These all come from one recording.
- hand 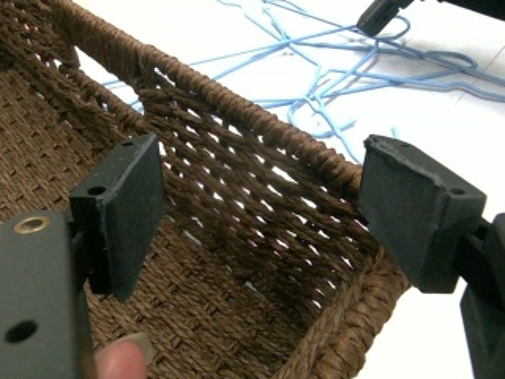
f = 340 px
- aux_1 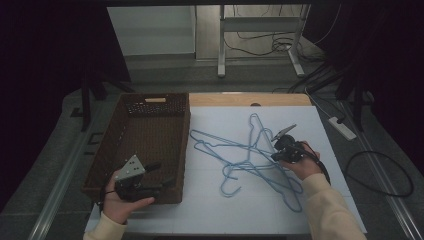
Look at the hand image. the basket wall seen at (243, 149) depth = 15cm
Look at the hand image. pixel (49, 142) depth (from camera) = 26cm
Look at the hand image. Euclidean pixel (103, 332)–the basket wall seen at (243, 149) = 13cm
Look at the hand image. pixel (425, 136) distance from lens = 32cm
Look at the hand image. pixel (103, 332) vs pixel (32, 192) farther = Pixel (32, 192)
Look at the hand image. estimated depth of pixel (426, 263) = 8cm
